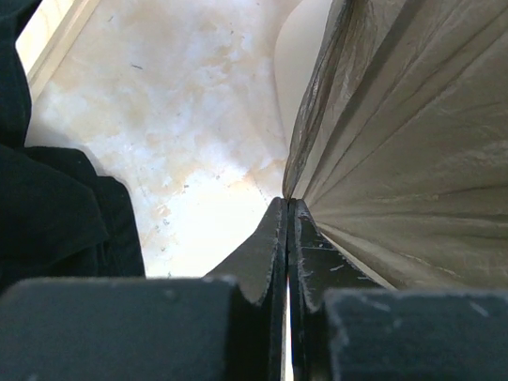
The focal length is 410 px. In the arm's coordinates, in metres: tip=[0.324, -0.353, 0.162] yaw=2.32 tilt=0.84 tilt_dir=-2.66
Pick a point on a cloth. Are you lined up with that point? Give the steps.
Cloth: at (5, 212)
Spot straight below the gripper: (233, 169)
Offset right in the picture ≈ -0.123 m
Offset up in the picture ≈ -0.013 m
Picture right, in the arm's axes = (cos(yaw), sin(yaw)) = (cos(2.32), sin(2.32)) = (-0.681, 0.732)
Picture up, in the arm's axes = (-sin(yaw), cos(yaw)) = (-0.732, -0.681)
Move = offset right * picture right + offset up * picture up = -0.123 * (-0.681, 0.732) + (-0.013) * (-0.732, -0.681) = (0.093, -0.081) m
Goal = tip + move = (0.324, -0.353) + (0.093, -0.081) = (0.417, -0.434) m
Distance to move = sqrt(0.093^2 + (-0.081)^2) = 0.123 m
Lined up (within 0.02 m)? 0.123 >= 0.02, so no
